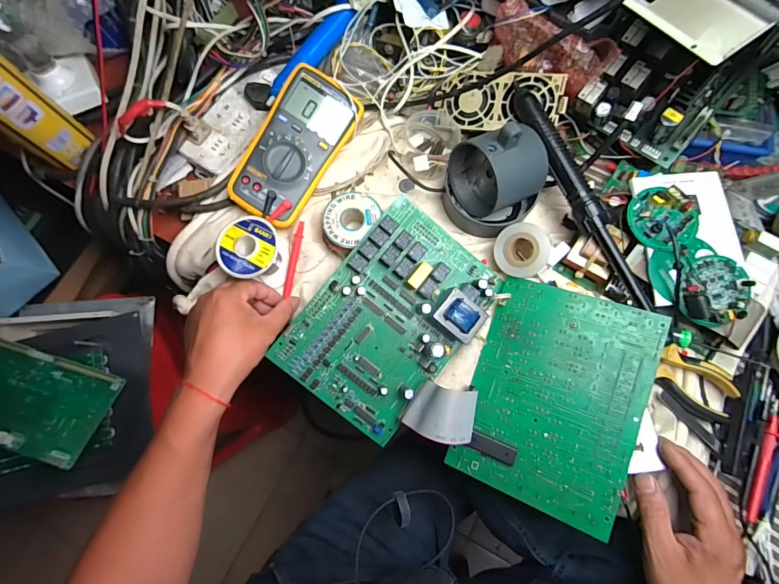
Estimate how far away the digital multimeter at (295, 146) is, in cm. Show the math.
Edge pixels: (333, 78), (254, 215)
Physical size ≈ 18.7 cm
Apparent size = √((333 - 254)² + (215 - 78)²) = 158 px
Focal length ≈ 390 px
Distance = focal length × physical size / apparent size = 390 × 18.7 / 158 = 46.2 cm
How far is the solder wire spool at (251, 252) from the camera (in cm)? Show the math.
Edge pixels: (216, 241), (288, 261)
Physical size ≈ 8.3 cm
Apparent size = √((288 - 216)² + (261 - 241)²) = 75 px
Distance = focal length × physical size / apparent size = 390 × 8.3 / 75 = 43.2 cm
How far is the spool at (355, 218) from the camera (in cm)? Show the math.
Edge pixels: (368, 195), (327, 242)
Physical size ≈ 7.3 cm
Apparent size = √((368 - 327)² + (242 - 195)²) = 62 px
Distance = focal length × physical size / apparent size = 390 × 7.3 / 62 = 45.9 cm
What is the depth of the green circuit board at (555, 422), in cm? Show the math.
Edge pixels: (590, 296), (524, 503)
Physical size ≈ 22.2 cm
Apparent size = √((590 - 524)² + (503 - 296)²) = 217 px
Distance = focal length × physical size / apparent size = 390 × 22.2 / 217 = 39.9 cm
